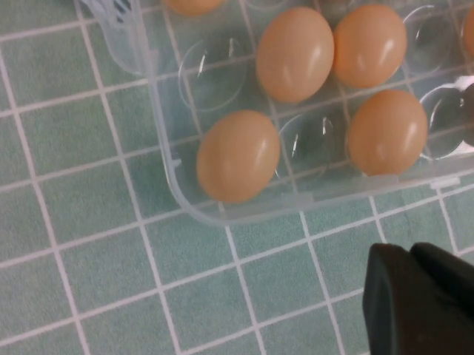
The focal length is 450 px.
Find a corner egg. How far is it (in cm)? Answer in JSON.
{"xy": [239, 156], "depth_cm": 23.8}
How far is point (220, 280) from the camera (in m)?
0.273
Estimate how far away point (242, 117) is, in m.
0.246
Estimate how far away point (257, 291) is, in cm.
27.6
